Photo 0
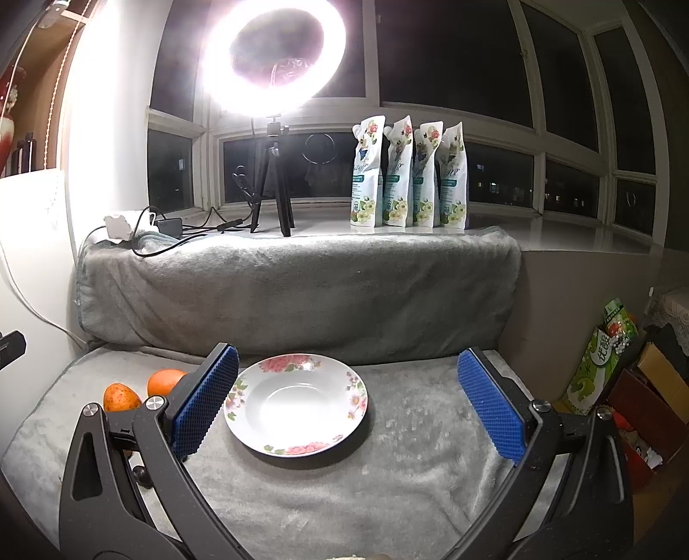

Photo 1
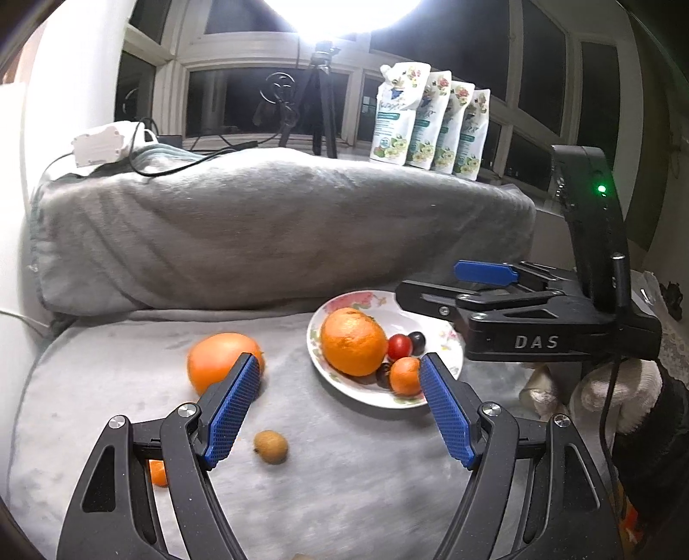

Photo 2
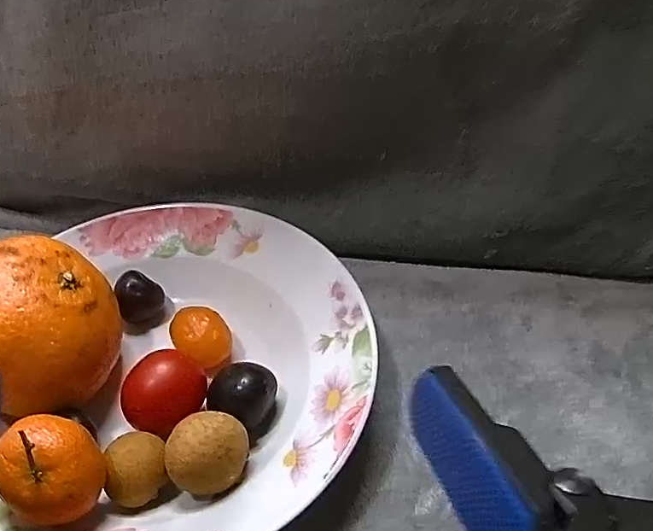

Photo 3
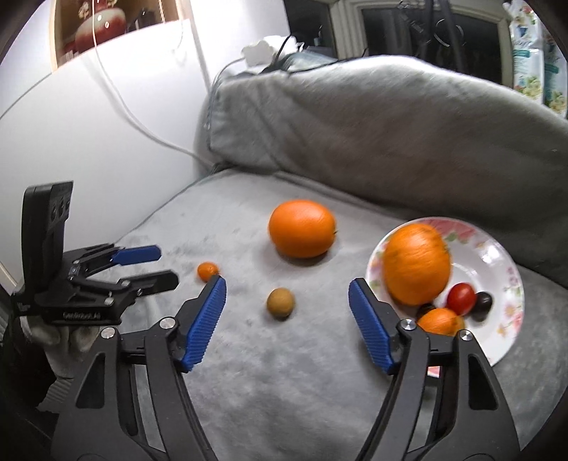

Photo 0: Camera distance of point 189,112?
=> Roughly 839 millimetres
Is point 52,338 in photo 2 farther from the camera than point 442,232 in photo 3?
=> No
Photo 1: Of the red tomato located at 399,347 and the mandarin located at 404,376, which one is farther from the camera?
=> The red tomato
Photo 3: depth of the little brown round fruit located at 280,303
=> Roughly 187 millimetres
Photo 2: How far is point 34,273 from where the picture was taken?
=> Roughly 166 millimetres
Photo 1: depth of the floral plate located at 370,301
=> Roughly 352 millimetres
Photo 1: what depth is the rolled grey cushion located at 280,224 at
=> Roughly 273 millimetres
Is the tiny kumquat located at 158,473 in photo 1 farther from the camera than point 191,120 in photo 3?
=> No
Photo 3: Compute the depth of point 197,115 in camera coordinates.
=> Roughly 411 millimetres
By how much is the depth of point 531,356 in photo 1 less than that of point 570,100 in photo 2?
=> 107 millimetres
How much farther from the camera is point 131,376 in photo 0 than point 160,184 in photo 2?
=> 69 millimetres
